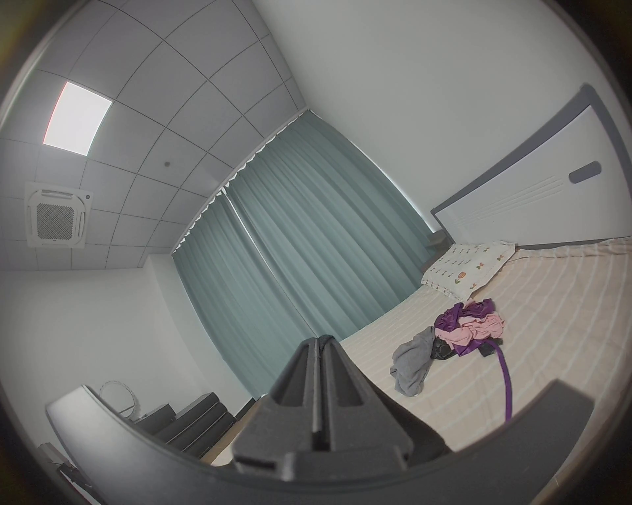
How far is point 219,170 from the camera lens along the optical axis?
6.486ft

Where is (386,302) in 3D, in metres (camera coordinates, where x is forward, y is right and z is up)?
(1.676, 0.746, -0.524)

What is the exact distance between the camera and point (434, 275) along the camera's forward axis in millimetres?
1063

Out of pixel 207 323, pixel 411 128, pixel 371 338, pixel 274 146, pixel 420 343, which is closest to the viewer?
pixel 420 343

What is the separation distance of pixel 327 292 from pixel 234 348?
168.0 centimetres

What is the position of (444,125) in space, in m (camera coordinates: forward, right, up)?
(0.579, 0.632, 0.625)

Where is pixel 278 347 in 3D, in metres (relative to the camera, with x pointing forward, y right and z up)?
(1.976, -0.470, -1.209)

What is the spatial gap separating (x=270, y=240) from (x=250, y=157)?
4.089 ft

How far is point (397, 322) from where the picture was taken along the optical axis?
1.06 meters

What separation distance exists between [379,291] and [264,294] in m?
1.35

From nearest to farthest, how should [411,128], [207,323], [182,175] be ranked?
[411,128], [182,175], [207,323]

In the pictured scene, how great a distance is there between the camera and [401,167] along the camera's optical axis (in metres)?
1.28

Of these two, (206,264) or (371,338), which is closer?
(371,338)

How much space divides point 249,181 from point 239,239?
80.8 cm

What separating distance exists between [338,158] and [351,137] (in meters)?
0.28

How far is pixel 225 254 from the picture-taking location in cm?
220.0

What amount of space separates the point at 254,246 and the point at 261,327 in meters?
1.04

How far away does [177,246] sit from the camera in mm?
2523

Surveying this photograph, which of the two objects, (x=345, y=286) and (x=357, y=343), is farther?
(x=345, y=286)

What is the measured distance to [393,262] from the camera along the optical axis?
1669mm

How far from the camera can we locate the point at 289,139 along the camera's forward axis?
1.99 metres

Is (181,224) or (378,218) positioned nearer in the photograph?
(378,218)

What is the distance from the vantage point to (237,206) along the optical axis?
2.16m
